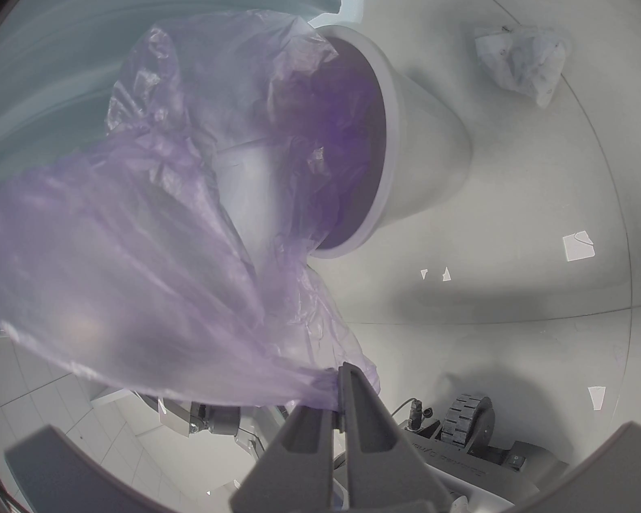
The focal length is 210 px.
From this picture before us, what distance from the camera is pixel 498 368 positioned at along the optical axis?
274 mm

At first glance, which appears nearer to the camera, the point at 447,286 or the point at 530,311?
the point at 530,311

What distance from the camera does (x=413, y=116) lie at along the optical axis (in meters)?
0.126

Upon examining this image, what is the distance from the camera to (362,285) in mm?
553

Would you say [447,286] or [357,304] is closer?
[447,286]

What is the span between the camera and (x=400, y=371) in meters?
0.501

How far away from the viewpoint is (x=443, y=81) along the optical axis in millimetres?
240

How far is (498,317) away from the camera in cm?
26.7

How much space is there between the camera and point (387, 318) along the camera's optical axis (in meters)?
0.501

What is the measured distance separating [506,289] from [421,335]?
22.0cm

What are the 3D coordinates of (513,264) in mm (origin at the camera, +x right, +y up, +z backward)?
(284, -9, -235)

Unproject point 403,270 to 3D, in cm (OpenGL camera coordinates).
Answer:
(17.5, -2.9, -42.2)

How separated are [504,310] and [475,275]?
0.076m

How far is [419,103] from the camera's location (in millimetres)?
137

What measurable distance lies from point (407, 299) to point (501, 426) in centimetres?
37.6

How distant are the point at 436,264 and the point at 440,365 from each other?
239 millimetres

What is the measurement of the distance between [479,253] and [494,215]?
64mm

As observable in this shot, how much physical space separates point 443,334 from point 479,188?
11.33 inches

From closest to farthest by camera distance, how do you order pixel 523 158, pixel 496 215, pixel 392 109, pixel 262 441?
pixel 392 109, pixel 523 158, pixel 496 215, pixel 262 441

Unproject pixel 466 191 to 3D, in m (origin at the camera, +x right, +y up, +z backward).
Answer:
(0.225, 0.104, -0.274)

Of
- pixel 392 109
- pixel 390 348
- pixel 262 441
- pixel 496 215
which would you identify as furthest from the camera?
pixel 390 348

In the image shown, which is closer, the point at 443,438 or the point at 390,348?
the point at 443,438

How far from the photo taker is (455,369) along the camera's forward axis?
0.356 m
